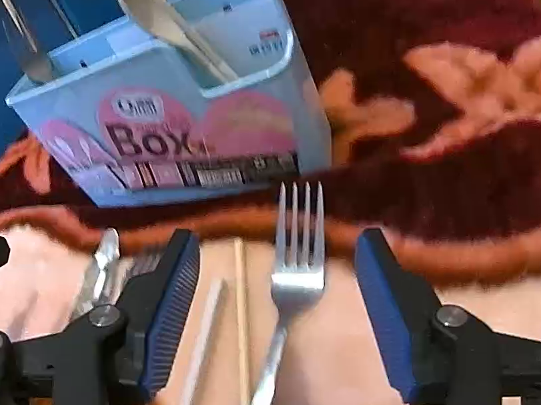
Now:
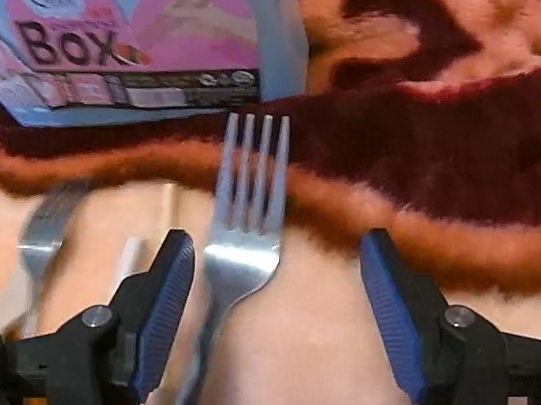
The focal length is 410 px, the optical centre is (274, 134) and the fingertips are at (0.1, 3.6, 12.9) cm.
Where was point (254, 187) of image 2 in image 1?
[302, 235]
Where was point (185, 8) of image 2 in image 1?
[240, 113]
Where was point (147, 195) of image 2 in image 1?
[221, 250]
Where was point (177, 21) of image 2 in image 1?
[235, 122]
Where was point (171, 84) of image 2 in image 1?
[231, 167]
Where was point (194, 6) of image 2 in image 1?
[247, 111]
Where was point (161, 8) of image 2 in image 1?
[224, 114]
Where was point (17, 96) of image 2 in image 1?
[98, 181]
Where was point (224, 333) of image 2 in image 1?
[288, 336]
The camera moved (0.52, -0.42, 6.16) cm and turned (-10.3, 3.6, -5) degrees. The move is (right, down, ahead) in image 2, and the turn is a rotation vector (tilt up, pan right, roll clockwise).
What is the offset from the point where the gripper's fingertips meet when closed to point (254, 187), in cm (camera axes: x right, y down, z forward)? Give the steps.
Same point in image 1: (302, 235)
Lens distortion: too large to triangulate
Depth by eye ≈ 14.3 cm
Right of the camera = (x - centre x) · depth / focal length = (254 - 274) · 14.3 / 410 = -0.7 cm
Down from the camera = (y - centre y) · depth / focal length = (187 - 134) · 14.3 / 410 = 1.8 cm
From the fingertips = (right, down, depth) - fingertips = (-0.7, 1.8, 14.3) - (0.1, 3.6, 12.9) = (-0.8, -1.8, 1.4) cm
Would closing now pinch that exact spot? no
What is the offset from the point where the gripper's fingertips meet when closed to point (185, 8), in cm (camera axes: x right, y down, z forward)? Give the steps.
Same point in image 1: (240, 113)
Lens distortion: too large to triangulate
Depth by eye ≈ 14.3 cm
Right of the camera ≈ -3.3 cm
Down from the camera ≈ -4.6 cm
From the fingertips = (right, down, depth) - fingertips = (-3.3, -4.6, 14.3) - (0.1, 3.6, 12.9) = (-3.4, -8.2, 1.4) cm
Would closing now pinch that exact spot? no
